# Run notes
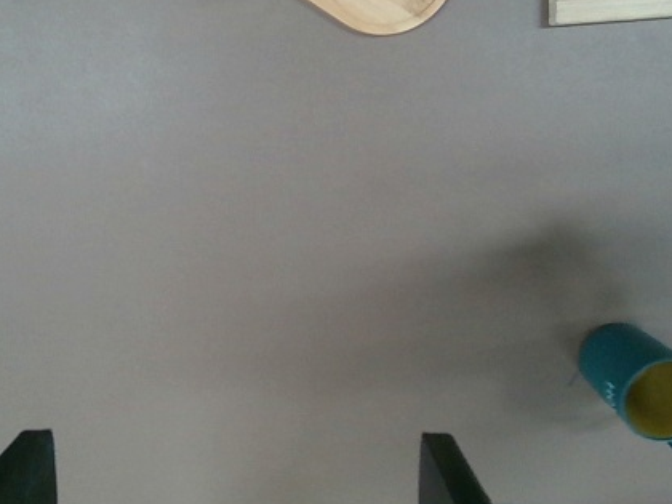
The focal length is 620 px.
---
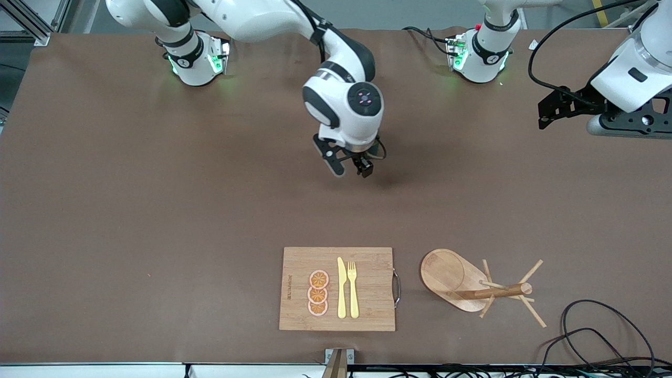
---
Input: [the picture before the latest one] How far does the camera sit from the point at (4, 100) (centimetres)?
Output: 56.9
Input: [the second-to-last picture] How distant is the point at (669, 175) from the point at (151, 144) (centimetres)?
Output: 51.4
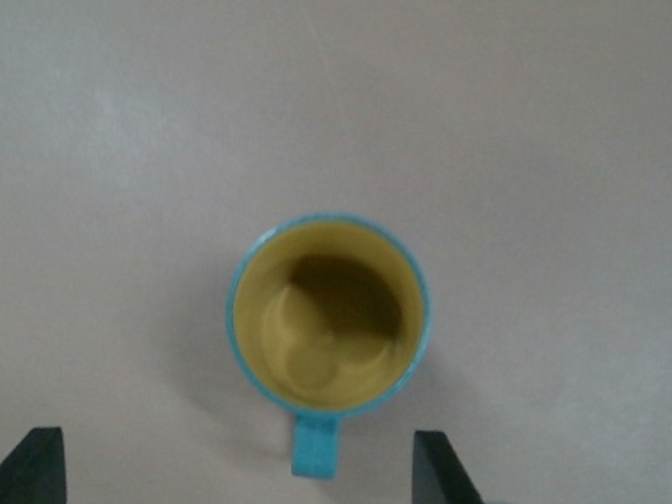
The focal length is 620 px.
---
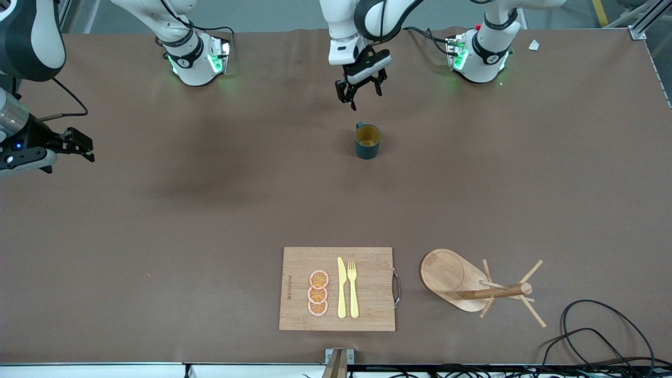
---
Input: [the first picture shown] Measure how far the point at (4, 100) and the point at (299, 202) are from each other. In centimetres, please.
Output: 30.6
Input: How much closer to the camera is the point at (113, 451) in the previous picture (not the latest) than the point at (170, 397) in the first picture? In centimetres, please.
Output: 32.4
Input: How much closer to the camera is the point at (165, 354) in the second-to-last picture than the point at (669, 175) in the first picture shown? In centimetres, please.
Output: 30.4
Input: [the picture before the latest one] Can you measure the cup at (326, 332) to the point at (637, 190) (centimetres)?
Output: 19.6
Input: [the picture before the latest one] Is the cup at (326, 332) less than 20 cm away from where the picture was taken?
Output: Nope.
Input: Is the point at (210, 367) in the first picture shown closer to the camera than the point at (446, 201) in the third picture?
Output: Nope.
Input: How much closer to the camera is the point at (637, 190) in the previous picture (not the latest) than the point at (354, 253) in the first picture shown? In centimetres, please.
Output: 26.3
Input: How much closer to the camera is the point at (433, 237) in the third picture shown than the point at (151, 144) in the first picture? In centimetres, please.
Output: 23.1
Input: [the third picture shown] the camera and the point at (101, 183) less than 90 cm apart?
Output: Yep.
